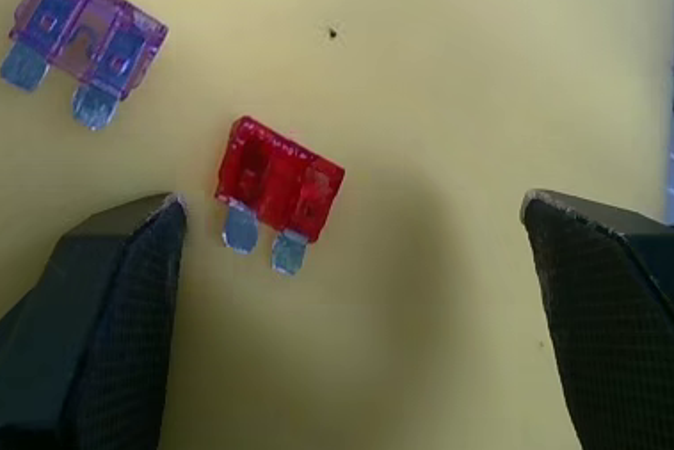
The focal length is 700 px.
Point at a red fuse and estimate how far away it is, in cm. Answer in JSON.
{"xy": [276, 184], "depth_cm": 10.3}
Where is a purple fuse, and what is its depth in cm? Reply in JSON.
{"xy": [73, 27], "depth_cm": 9.1}
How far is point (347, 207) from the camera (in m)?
0.112
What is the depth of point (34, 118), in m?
0.091
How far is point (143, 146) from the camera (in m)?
0.098
